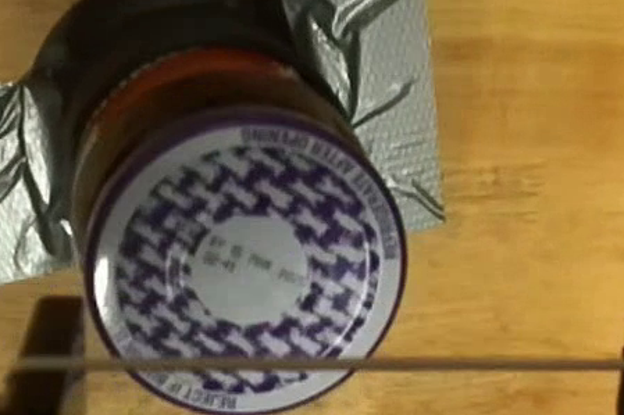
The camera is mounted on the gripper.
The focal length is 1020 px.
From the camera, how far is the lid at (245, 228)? 0.202 m
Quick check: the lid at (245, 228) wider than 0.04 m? Yes
